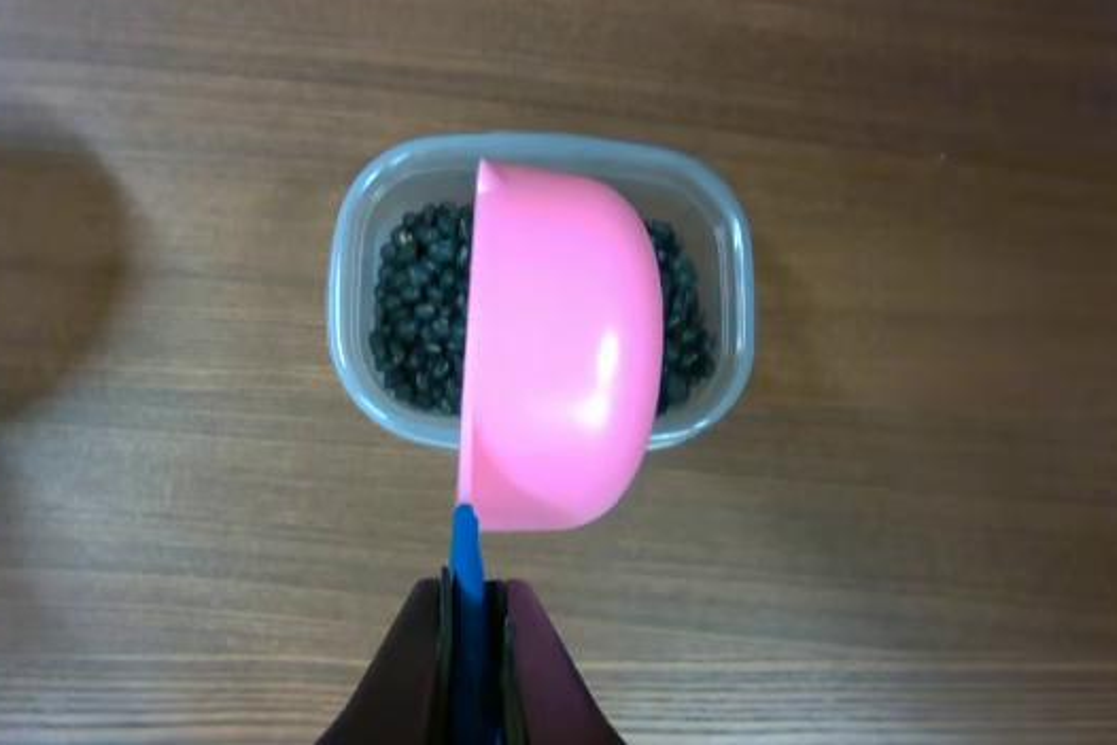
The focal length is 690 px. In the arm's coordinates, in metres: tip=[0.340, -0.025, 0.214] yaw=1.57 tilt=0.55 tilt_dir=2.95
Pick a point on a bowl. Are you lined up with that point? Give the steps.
Bowl: pixel (423, 172)
Where the gripper would land: (418, 490)
Gap right in the picture ≈ -0.002 m
Gap up in the picture ≈ 0.126 m
Picture right, in the arm's axes = (cos(yaw), sin(yaw)) = (cos(1.57), sin(1.57)) = (0.001, 1.000)
Picture up, in the arm's axes = (-sin(yaw), cos(yaw)) = (-1.000, 0.001)
Move = gap right * picture right + gap up * picture up = -0.002 * (0.001, 1.000) + 0.126 * (-1.000, 0.001) = (-0.126, -0.002) m
Goal = tip + move = (0.340, -0.025) + (-0.126, -0.002) = (0.214, -0.027) m
Length of the move = sqrt((-0.126)^2 + (-0.002)^2) = 0.126 m
Lined up (within 0.02 m)? 0.126 >= 0.02, so no
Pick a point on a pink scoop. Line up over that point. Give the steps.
Pink scoop: pixel (563, 296)
Where the gripper would land: (418, 490)
Gap right in the picture ≈ 0.014 m
Gap up in the picture ≈ 0.046 m
Picture right, in the arm's axes = (cos(yaw), sin(yaw)) = (cos(1.57), sin(1.57)) = (0.001, 1.000)
Picture up, in the arm's axes = (-sin(yaw), cos(yaw)) = (-1.000, 0.001)
Move = gap right * picture right + gap up * picture up = 0.014 * (0.001, 1.000) + 0.046 * (-1.000, 0.001) = (-0.046, 0.014) m
Goal = tip + move = (0.340, -0.025) + (-0.046, 0.014) = (0.294, -0.011) m
Length of the move = sqrt((-0.046)^2 + 0.014^2) = 0.048 m
Lined up to begin with (within 0.02 m)? 0.048 >= 0.02, so no
